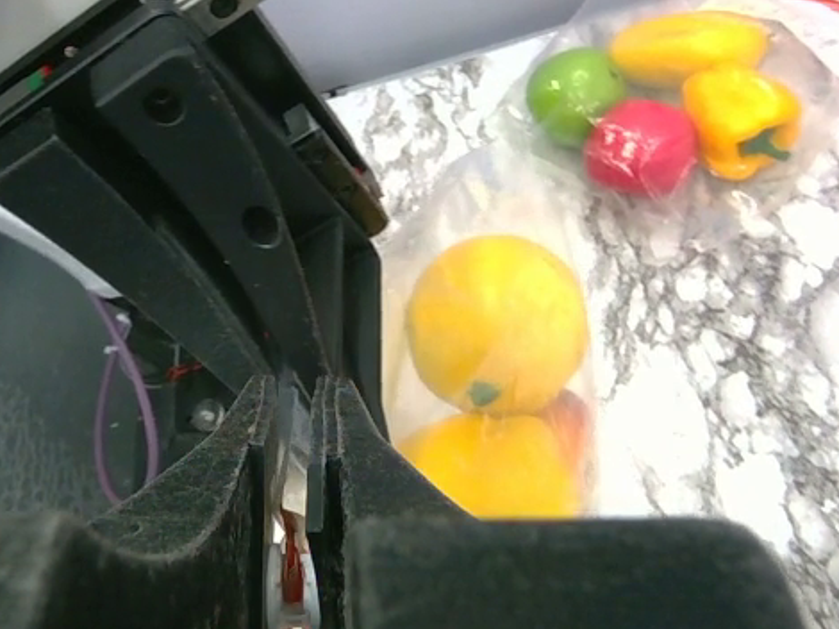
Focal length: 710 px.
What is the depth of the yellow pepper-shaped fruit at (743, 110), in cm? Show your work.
Real size ≈ 8.3 cm
Edge pixels: (728, 64), (763, 167)
Size in pixels = √((763 - 728)² + (167 - 64)²) = 109 px
Depth = focal length × real size / size in pixels = 710 × 8.3 / 109 = 54.1 cm
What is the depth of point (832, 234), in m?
0.513
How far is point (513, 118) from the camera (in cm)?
65.4
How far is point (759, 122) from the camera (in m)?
0.503
